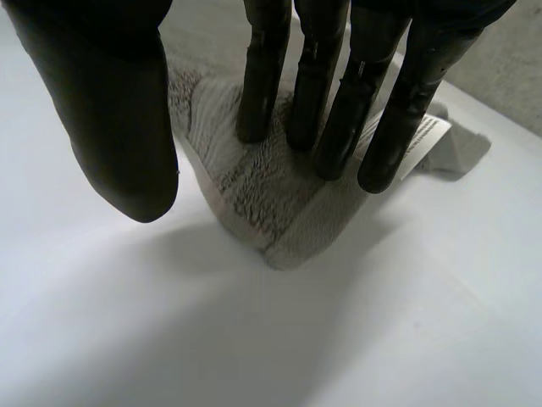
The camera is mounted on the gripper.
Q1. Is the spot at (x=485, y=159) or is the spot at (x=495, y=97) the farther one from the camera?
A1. spot at (x=495, y=97)

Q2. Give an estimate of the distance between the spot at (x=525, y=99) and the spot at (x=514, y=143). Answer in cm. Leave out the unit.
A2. 13

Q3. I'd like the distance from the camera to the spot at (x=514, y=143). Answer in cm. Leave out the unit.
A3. 51

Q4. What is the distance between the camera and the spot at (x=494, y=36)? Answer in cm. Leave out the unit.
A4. 59

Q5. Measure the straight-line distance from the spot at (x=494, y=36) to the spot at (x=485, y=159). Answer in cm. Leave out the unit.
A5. 30

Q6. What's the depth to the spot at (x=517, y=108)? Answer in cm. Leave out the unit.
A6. 59

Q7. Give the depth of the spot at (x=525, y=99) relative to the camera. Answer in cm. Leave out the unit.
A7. 57

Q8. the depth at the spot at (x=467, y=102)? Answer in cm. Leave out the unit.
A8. 60

